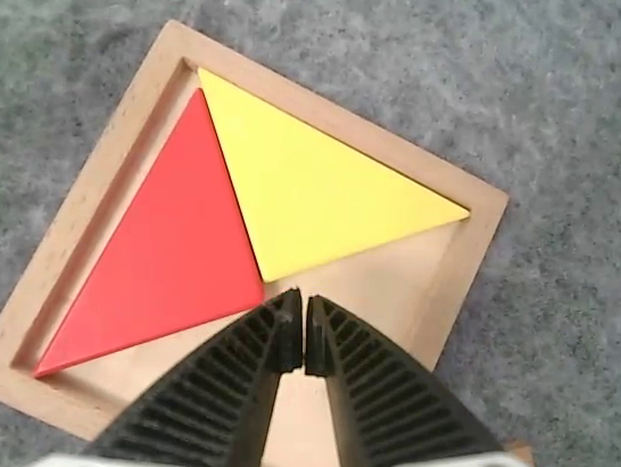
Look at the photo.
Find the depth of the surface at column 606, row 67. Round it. ~18 cm
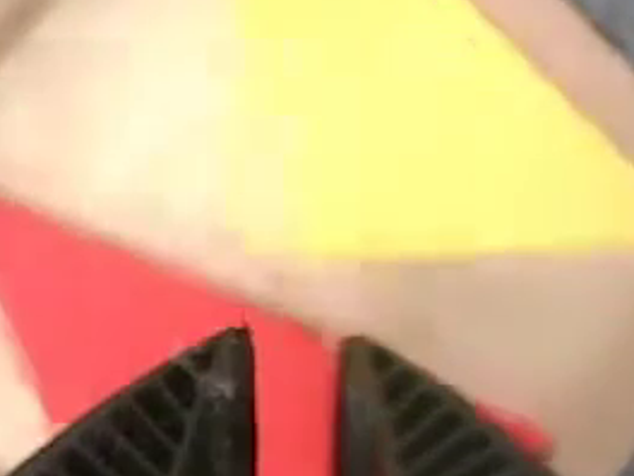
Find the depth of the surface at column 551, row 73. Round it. ~16 cm
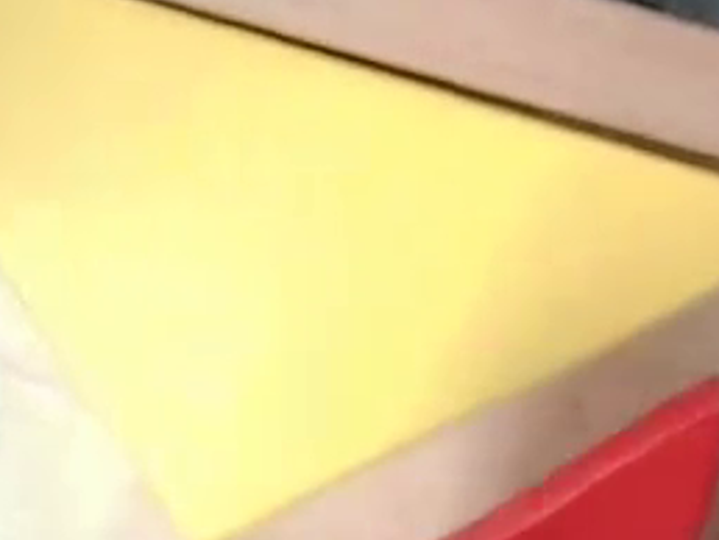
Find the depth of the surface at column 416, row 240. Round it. ~12 cm
